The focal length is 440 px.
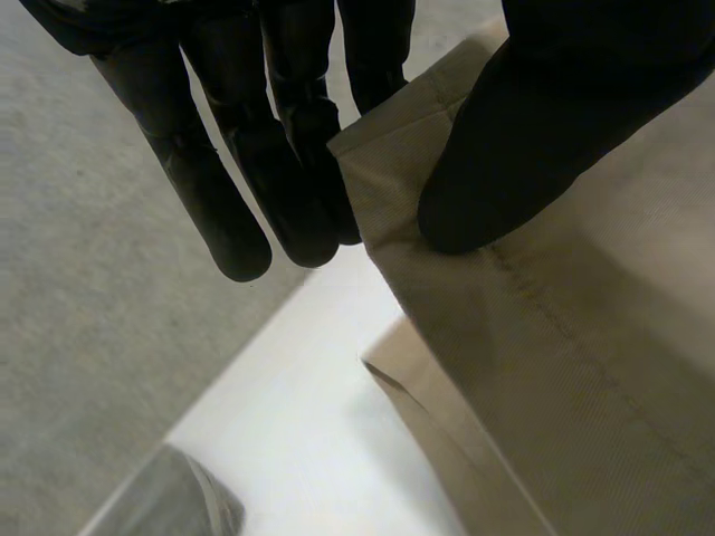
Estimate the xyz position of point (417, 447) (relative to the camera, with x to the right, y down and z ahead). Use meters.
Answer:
(0.037, 0.109, 0.272)

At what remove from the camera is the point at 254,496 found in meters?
0.354

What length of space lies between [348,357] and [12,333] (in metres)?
0.440

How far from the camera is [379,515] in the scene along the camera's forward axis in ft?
0.835

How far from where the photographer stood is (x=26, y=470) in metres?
0.561

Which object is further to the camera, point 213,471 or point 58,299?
point 58,299

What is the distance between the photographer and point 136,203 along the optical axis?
1.909 ft

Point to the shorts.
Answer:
[582,335]

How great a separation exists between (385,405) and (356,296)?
0.189m

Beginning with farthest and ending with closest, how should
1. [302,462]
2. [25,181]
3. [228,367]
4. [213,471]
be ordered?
[228,367] → [25,181] → [213,471] → [302,462]

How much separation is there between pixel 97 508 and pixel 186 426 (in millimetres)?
171

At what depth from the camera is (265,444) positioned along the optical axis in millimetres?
402

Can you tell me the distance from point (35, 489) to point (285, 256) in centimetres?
44.9

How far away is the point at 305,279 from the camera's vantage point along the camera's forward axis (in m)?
0.684

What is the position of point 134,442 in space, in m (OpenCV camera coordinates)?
(-0.314, 0.240, 0.610)

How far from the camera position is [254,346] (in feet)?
2.061

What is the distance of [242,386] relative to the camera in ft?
1.792

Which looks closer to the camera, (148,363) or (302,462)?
(302,462)
